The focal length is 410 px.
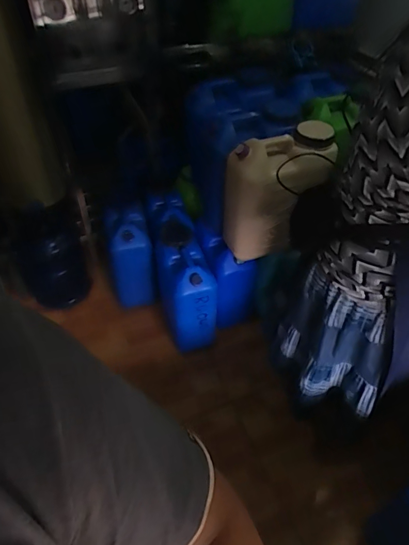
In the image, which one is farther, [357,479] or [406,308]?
[357,479]

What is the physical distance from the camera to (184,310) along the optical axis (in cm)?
154.5

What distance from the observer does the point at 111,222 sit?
1838 mm

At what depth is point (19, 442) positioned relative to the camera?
0.555 feet

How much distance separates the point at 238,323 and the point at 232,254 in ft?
1.044

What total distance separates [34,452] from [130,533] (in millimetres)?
100

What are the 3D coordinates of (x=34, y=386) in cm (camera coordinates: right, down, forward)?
(-7.4, 4.9, 17.6)

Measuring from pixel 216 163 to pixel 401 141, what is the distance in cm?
119.4

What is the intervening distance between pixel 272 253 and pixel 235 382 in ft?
1.701

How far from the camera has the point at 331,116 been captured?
1.473 m

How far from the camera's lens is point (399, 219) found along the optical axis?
779mm

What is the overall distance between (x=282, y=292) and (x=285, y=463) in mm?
597

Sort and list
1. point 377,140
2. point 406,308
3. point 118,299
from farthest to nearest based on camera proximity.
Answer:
1. point 118,299
2. point 406,308
3. point 377,140

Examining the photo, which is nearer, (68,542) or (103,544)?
(68,542)

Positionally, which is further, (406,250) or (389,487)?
(389,487)

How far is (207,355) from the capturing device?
169.7cm

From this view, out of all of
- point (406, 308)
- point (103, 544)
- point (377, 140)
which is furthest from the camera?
point (406, 308)

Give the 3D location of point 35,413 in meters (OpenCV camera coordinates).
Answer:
(-0.073, 0.061, 0.175)

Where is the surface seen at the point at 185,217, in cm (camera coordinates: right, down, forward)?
(-8.5, -24.8, 183.4)

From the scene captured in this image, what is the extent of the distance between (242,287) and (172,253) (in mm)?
303

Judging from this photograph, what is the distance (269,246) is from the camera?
4.783ft

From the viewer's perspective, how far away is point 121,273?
184.3 centimetres

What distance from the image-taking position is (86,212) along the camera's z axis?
2.132m
